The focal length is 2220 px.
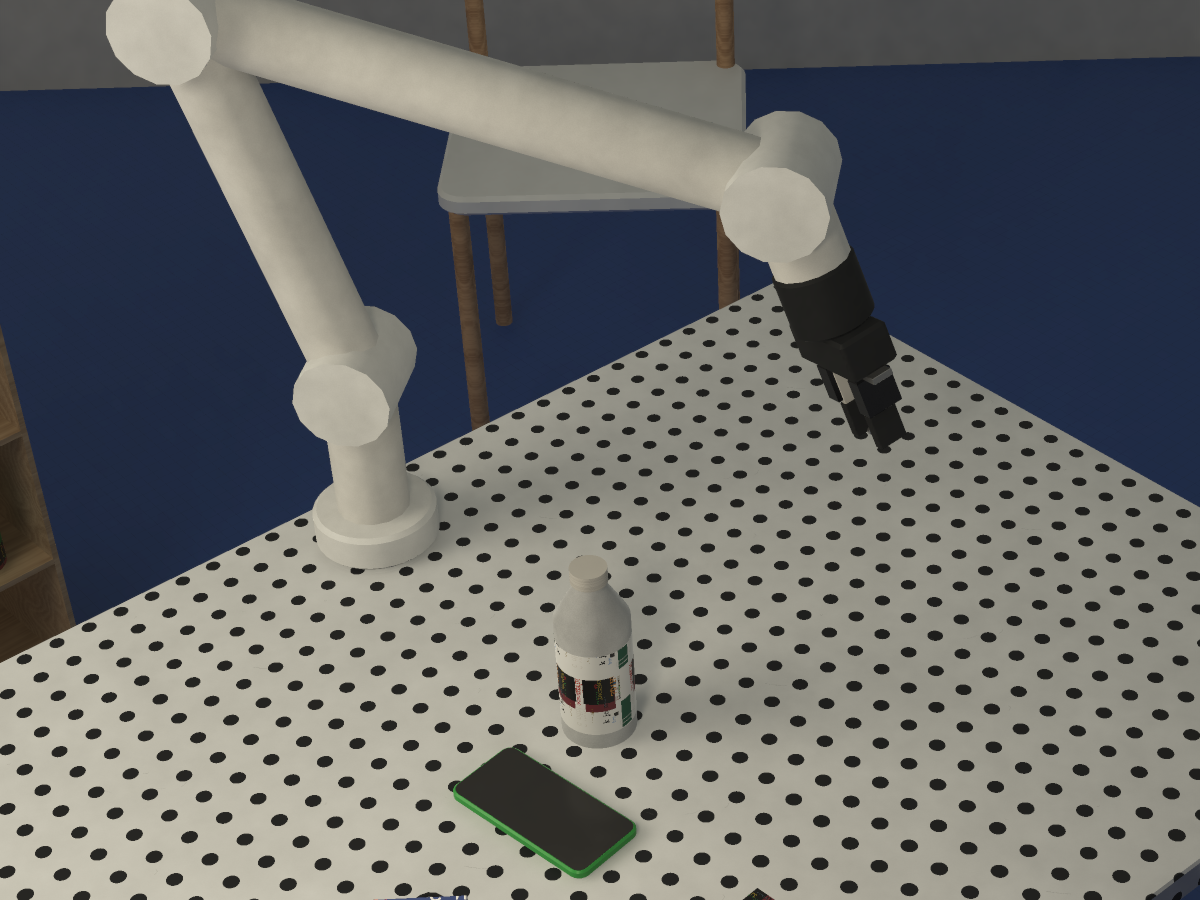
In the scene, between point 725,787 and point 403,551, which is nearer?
point 725,787

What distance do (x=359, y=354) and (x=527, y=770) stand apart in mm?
386

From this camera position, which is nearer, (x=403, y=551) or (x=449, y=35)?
(x=403, y=551)

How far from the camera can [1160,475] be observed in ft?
10.75

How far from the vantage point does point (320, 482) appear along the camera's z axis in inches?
132.96

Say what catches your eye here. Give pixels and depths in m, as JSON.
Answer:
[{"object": "bottle", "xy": [594, 658], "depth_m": 1.726}]

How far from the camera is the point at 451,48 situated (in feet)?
5.69

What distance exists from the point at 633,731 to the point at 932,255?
7.107ft

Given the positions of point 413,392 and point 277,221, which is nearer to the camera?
point 277,221

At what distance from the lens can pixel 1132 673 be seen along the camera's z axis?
1.82 metres

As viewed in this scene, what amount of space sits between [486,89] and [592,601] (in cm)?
40.4

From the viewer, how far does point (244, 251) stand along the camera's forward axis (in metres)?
3.96

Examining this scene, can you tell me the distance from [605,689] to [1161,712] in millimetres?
447

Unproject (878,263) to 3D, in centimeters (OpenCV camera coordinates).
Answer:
(47.6, -31.9, 380.3)

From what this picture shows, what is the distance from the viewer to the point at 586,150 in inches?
67.94

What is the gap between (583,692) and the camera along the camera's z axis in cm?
174.9

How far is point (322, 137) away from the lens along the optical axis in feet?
14.08

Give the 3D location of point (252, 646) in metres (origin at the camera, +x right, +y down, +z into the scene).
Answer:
(-0.298, 0.169, 1.908)
